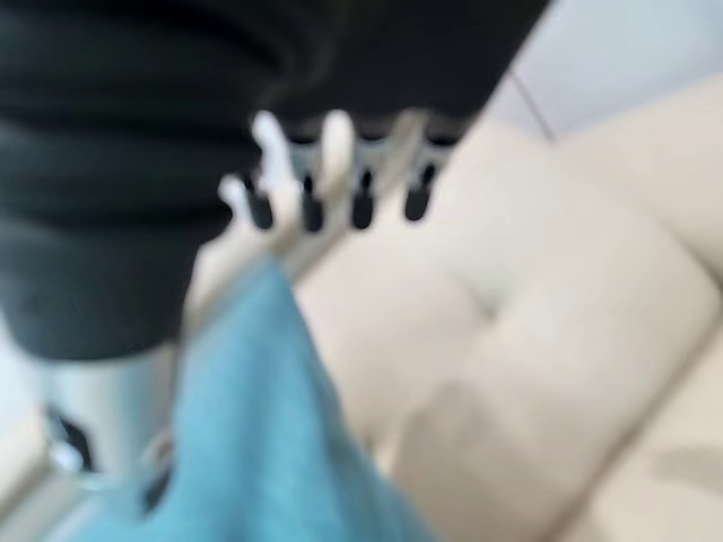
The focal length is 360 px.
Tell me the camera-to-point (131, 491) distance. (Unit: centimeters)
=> The depth is 9.4 centimetres.
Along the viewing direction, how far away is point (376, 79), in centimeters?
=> Somewhere near 7.2 centimetres.
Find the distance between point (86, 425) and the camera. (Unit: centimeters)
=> Around 8.0 centimetres.
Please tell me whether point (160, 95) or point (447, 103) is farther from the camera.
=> Point (447, 103) is the more distant one.
